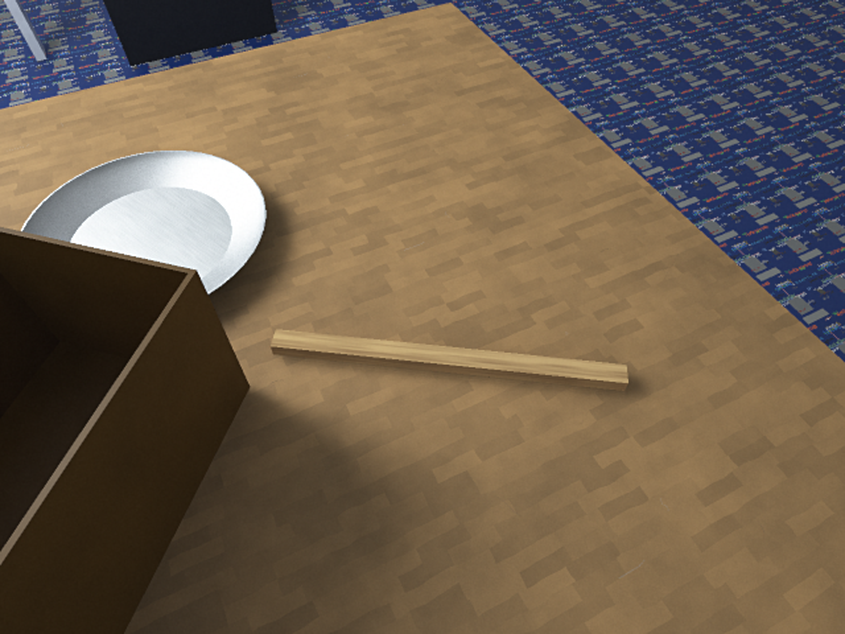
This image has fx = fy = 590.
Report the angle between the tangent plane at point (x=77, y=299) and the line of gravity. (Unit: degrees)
0
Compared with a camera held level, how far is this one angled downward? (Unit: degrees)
53
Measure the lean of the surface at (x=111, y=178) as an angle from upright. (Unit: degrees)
63
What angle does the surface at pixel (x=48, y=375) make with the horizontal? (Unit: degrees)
0
